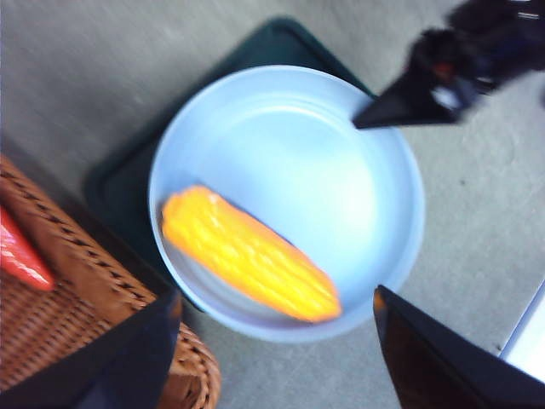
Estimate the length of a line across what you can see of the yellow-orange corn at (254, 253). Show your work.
True size ≈ 5.2 cm
Edges: (233, 287), (271, 229)
Size in pixels = √((271 − 233)² + (287 − 229)²) = 69 px
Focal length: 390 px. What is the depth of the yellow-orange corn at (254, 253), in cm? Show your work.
Distance from the camera = focal length × true size / size in pixels = 390 × 5.2 / 69 = 29.4 cm
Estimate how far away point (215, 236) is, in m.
0.279
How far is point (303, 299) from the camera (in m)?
0.285
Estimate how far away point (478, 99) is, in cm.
26.2
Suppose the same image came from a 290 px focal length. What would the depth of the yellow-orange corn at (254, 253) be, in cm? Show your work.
Distance from the camera = focal length × true size / size in pixels = 290 × 5.2 / 69 = 21.9 cm
